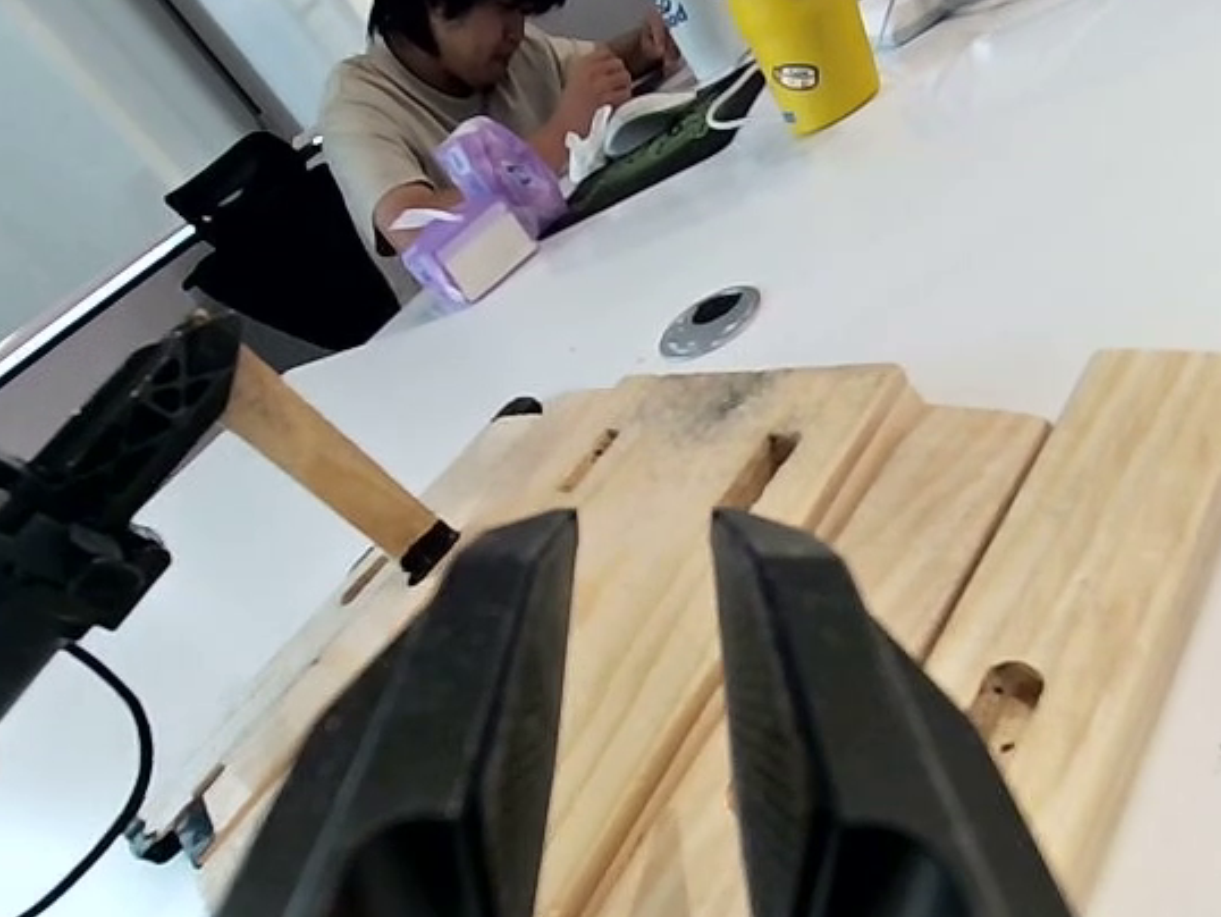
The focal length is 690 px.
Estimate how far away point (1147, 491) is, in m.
0.145
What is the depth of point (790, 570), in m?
0.074
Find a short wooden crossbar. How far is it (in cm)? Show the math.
Pixel: (321, 450)
Opposite edges: (308, 491), (351, 441)
Apparent size = sqrt((351 - 308)^2 + (491 - 441)^2) = 66 px
Real size: about 2.4 cm
Depth = focal length * real size / apparent size = 690 * 2.4 / 66 = 25.1 cm
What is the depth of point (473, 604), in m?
0.070
